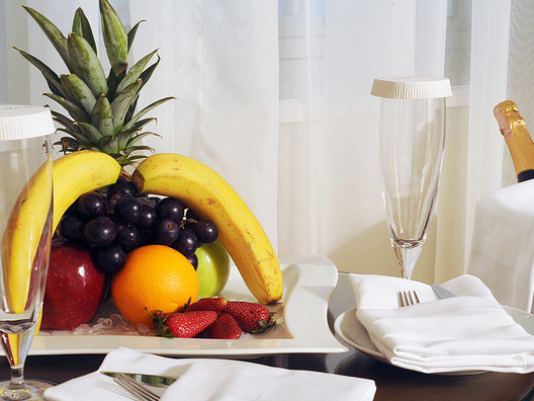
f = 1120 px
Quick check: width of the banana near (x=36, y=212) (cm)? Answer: Approximately 3.8 cm
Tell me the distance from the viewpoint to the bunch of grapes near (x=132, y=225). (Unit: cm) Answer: Approximately 111.6 cm
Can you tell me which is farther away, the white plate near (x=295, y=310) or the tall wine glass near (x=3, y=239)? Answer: The white plate
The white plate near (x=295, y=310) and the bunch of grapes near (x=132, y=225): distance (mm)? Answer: Approximately 183 mm
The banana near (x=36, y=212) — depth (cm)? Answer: Approximately 90.4 cm
